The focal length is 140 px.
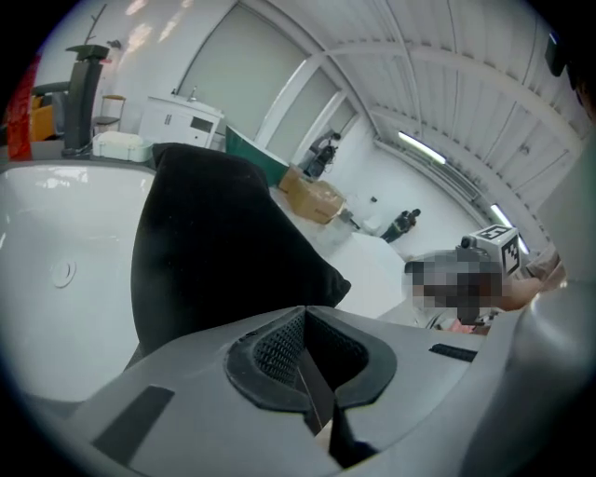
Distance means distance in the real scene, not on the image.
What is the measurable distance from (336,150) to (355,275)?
11.330 ft

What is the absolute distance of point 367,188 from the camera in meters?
4.109

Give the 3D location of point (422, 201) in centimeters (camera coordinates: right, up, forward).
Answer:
(321.6, 97.9, 310.1)

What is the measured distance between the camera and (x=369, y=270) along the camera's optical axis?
3.879ft

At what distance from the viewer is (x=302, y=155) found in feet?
10.184

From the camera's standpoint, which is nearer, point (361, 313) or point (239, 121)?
point (361, 313)

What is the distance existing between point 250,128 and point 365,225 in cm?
353.0

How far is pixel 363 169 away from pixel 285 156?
2.688m

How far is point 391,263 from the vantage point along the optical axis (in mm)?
1423

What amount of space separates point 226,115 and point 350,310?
3346 millimetres

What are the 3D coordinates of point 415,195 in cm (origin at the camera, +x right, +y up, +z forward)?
(310.0, 117.9, 321.2)

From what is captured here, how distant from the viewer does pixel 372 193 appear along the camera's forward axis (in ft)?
13.146

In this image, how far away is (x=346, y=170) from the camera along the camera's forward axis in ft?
13.580

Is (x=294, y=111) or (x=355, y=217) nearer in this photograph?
(x=294, y=111)

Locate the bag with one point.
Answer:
(215,242)

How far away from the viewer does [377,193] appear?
3913 mm

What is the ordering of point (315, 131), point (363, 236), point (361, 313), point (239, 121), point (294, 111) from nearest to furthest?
point (361, 313) → point (363, 236) → point (239, 121) → point (294, 111) → point (315, 131)

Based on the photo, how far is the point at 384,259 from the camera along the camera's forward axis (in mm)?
1358
